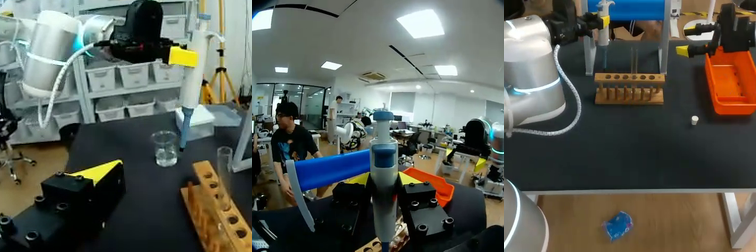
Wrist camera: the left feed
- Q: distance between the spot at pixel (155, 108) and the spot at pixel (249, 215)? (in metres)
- ~1.974 m
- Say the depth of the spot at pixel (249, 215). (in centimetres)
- Estimated at 35.0 cm.
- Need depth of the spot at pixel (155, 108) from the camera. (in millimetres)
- Around 2283 mm.
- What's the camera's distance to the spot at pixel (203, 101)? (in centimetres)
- Somewhere near 199.2 cm.
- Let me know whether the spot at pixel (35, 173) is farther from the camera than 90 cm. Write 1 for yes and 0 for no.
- 1
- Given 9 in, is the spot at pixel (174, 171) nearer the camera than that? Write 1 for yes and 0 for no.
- 0
